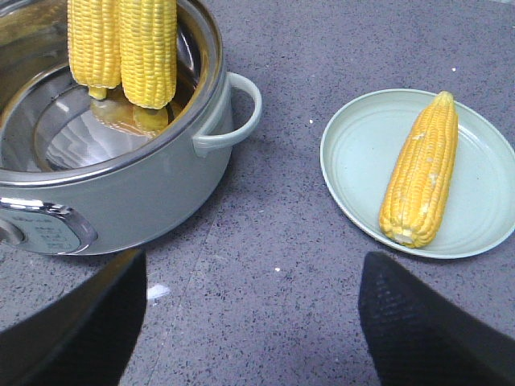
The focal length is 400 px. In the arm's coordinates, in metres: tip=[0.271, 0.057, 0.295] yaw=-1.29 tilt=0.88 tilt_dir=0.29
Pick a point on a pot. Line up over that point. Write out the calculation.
Pot: pixel (88, 188)
Spot straight below the gripper: (254, 359)
Offset right in the image ≈ -0.109 m
Offset up in the image ≈ 0.091 m
Image right, in the arm's axes = (cos(yaw), sin(yaw)) = (cos(-1.29), sin(-1.29)) = (0.277, -0.961)
Image up, in the arm's axes = (-sin(yaw), cos(yaw)) = (0.961, 0.277)
Move = offset right · image right + offset up · image up = -0.109 · (0.277, -0.961) + 0.091 · (0.961, 0.277) = (0.057, 0.130) m
Target = tip + move = (0.271, 0.057) + (0.057, 0.130) = (0.328, 0.187) m
Length of the move = √(0.057² + 0.130²) = 0.142 m
Lined up before moving (within 0.02 m)? 0.142 ≥ 0.02, so no
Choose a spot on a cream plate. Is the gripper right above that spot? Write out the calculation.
Cream plate: pixel (365, 134)
Spot straight below the gripper: (254, 359)
Offset right in the image ≈ 0.119 m
Offset up in the image ≈ 0.224 m
Image right, in the arm's axes = (cos(yaw), sin(yaw)) = (cos(-1.29), sin(-1.29)) = (0.277, -0.961)
Image up, in the arm's axes = (-sin(yaw), cos(yaw)) = (0.961, 0.277)
Move = offset right · image right + offset up · image up = 0.119 · (0.277, -0.961) + 0.224 · (0.961, 0.277) = (0.248, -0.052) m
Target = tip + move = (0.271, 0.057) + (0.248, -0.052) = (0.519, 0.005) m
Length of the move = √(0.248² + (-0.052)²) = 0.253 m
Lined up (within 0.02 m)? 0.253 ≥ 0.02, so no
